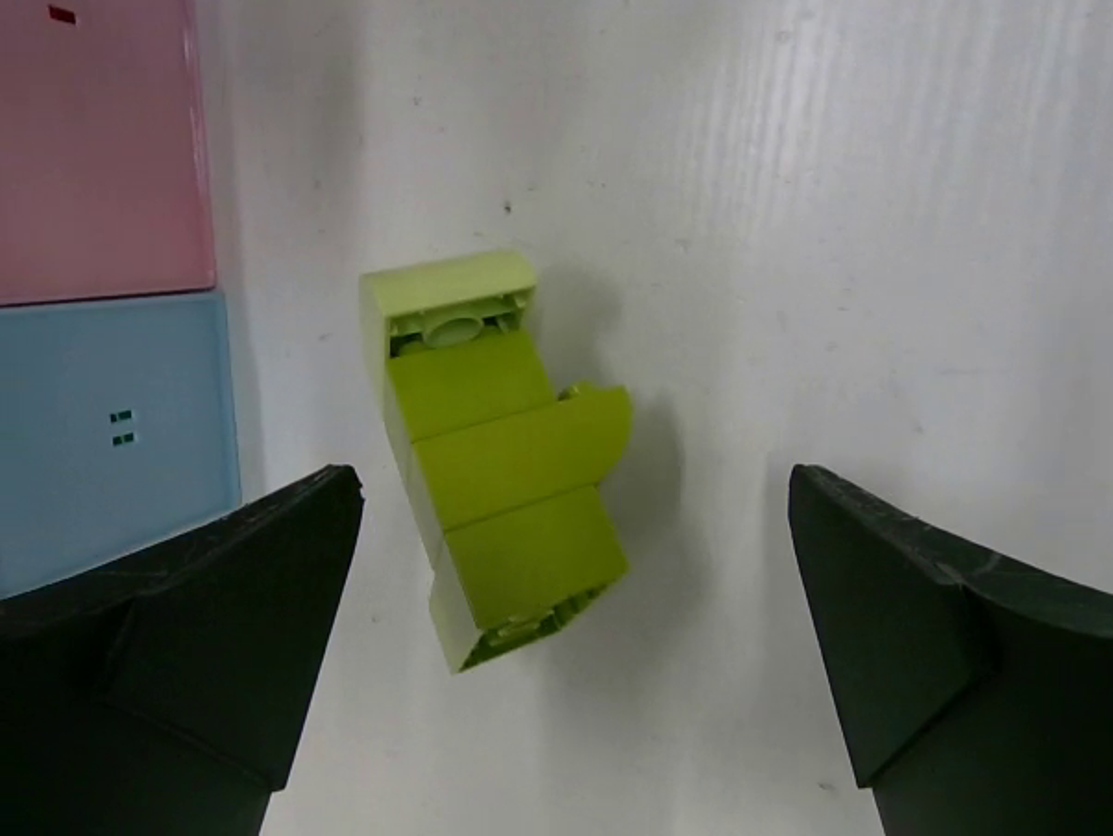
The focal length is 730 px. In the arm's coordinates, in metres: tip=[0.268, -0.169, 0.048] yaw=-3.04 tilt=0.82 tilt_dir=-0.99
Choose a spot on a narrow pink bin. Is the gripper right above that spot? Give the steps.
Narrow pink bin: pixel (104, 206)
Where the gripper would land: (568, 480)
Error right in the picture ≈ -0.139 m
Error up in the picture ≈ 0.060 m
Picture right, in the arm's axes = (cos(yaw), sin(yaw)) = (cos(-3.04), sin(-3.04)) = (-0.995, -0.101)
Picture up, in the arm's axes = (-sin(yaw), cos(yaw)) = (0.101, -0.995)
Move = error right × picture right + error up × picture up = -0.139 × (-0.995, -0.101) + 0.060 × (0.101, -0.995) = (0.144, -0.046) m
Target = tip + move = (0.268, -0.169) + (0.144, -0.046) = (0.412, -0.215) m
Length of the move = √(0.144² + (-0.046)²) = 0.151 m
Lined up (within 0.02 m)? 0.151 ≥ 0.02, so no
